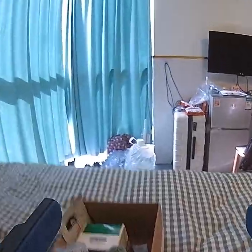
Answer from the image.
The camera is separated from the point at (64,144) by 224.9 centimeters.
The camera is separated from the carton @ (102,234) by 39.8 centimeters.
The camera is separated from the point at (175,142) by 197.4 centimeters.
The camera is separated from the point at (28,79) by 153.0 centimeters.
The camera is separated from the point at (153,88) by 221.5 centimeters.
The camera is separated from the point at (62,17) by 208.4 centimeters.
